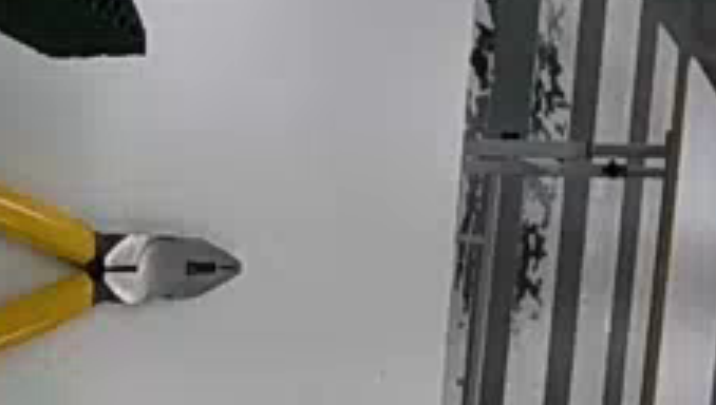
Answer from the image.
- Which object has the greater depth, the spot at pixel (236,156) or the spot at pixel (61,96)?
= spot at pixel (236,156)
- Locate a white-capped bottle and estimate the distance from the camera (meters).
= no white-capped bottle visible
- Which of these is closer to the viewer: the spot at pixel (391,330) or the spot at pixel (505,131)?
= spot at pixel (391,330)
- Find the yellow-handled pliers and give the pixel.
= (109,267)
